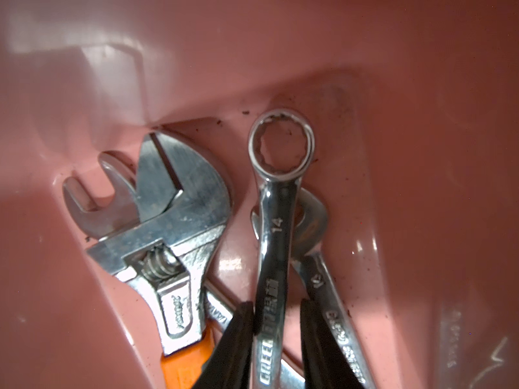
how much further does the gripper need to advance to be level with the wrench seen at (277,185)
9 mm.

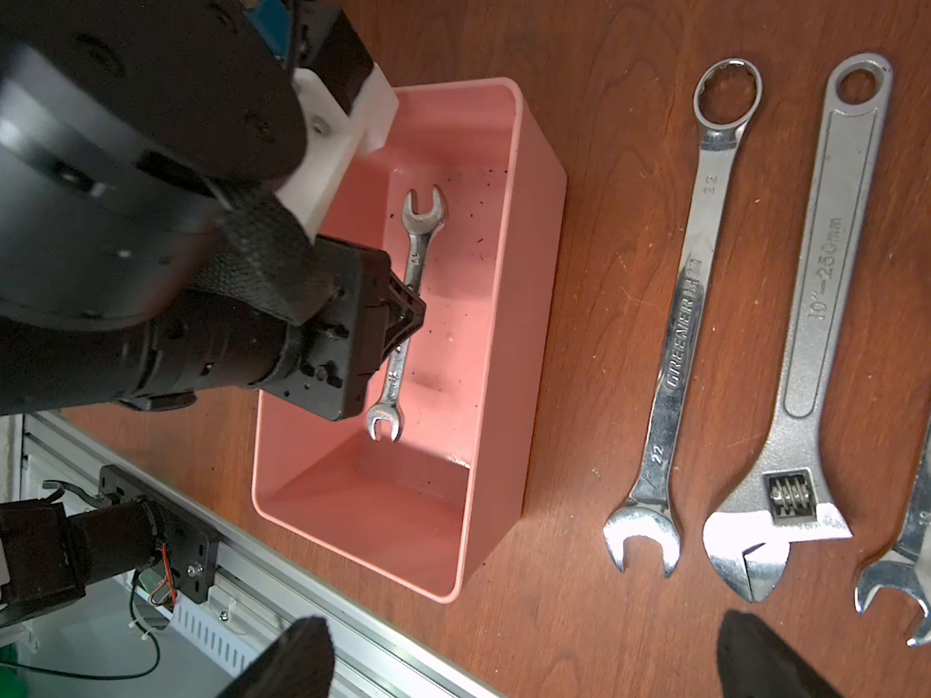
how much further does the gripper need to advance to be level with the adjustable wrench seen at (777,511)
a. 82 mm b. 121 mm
b

